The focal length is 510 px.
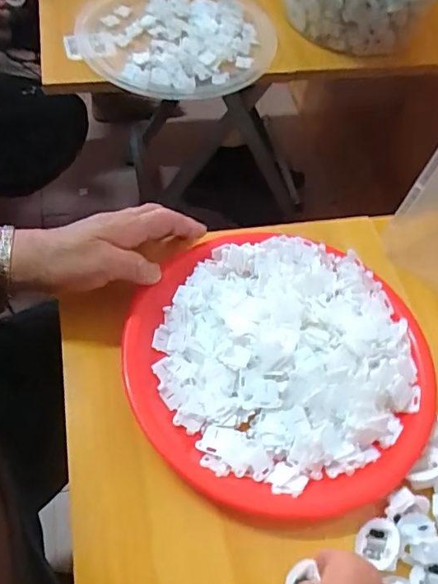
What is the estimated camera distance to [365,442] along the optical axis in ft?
1.174

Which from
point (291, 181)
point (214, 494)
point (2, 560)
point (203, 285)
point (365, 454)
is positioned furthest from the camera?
point (291, 181)

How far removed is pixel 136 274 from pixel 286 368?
132mm

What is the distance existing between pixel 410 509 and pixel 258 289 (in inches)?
7.53

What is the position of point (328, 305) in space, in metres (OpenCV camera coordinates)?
(0.086, 0.011, 0.405)

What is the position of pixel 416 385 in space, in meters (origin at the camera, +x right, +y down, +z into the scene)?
(0.146, 0.070, 0.382)

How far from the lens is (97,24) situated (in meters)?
0.625

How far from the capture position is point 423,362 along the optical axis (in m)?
0.394

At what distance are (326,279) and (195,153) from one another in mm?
877

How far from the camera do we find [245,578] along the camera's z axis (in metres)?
0.322

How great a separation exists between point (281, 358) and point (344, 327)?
0.189ft

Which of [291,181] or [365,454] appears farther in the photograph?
[291,181]

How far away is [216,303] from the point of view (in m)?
0.409

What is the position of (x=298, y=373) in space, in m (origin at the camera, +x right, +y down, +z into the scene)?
(0.056, 0.058, 0.363)

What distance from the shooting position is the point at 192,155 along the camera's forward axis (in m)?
1.231

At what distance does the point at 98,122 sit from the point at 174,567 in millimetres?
1120

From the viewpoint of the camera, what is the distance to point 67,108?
0.748 metres

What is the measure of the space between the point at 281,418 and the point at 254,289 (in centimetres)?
10.9

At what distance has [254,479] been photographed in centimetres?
34.2

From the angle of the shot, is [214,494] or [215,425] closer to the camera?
[214,494]

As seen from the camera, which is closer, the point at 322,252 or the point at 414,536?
the point at 414,536

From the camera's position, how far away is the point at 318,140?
1553 millimetres

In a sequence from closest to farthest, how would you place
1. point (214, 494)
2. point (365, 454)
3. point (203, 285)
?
point (214, 494), point (365, 454), point (203, 285)
